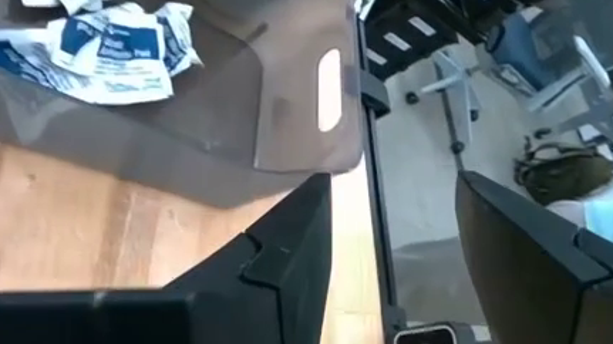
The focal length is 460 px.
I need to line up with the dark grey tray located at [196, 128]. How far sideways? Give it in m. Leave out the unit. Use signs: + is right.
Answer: -0.096
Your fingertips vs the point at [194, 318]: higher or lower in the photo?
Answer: higher
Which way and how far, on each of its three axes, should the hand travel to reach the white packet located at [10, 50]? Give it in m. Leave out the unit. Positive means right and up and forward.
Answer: -0.153, 0.012, 0.092
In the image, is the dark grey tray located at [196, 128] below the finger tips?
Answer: no
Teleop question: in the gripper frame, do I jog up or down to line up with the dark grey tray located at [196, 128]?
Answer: down
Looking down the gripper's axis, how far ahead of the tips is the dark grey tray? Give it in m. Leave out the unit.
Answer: 0.144
